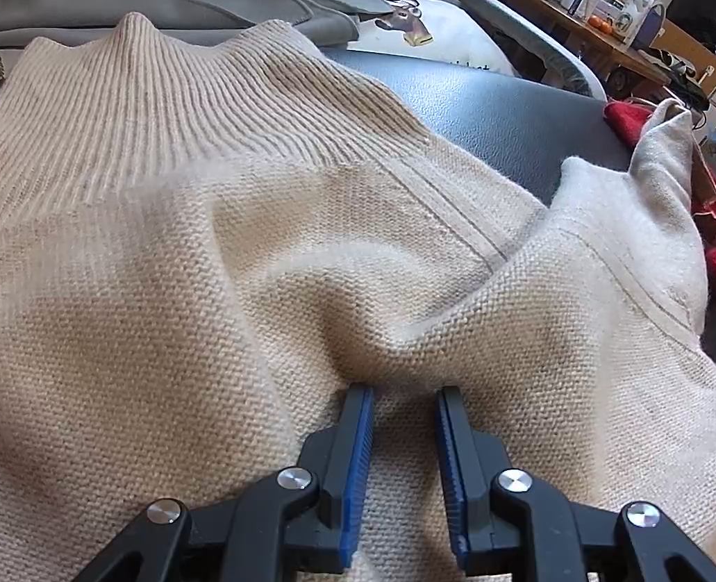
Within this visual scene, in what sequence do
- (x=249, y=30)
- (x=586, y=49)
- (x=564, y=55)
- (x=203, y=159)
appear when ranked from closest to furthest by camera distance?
(x=203, y=159), (x=249, y=30), (x=564, y=55), (x=586, y=49)

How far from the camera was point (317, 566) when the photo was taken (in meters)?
0.07

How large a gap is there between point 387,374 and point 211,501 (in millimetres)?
57

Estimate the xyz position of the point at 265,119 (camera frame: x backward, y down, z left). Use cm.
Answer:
(-18.4, -7.9, 4.4)

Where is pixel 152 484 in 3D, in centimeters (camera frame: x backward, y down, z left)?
(-8.5, 4.5, 5.0)

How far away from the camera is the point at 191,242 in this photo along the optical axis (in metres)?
0.11

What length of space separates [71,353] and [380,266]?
0.325 ft

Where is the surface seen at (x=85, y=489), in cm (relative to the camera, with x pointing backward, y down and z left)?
(-8.1, 4.8, 6.8)

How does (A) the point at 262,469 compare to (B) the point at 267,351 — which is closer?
(A) the point at 262,469

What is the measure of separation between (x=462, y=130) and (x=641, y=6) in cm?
142.4

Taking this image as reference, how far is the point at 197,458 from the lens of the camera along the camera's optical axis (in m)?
0.09

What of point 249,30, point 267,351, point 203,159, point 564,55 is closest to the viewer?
point 267,351

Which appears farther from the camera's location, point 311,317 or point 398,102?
point 398,102

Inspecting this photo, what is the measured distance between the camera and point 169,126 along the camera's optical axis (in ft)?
0.56

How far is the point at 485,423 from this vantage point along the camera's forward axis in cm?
11.1

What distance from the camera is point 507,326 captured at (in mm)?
116

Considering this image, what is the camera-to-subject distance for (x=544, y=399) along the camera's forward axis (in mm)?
109

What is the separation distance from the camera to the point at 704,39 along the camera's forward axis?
147.3 cm

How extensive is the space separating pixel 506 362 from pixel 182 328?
0.287ft

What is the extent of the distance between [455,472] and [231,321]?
64mm

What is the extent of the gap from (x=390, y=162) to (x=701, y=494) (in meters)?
0.18

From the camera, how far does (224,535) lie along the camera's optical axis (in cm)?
6.7
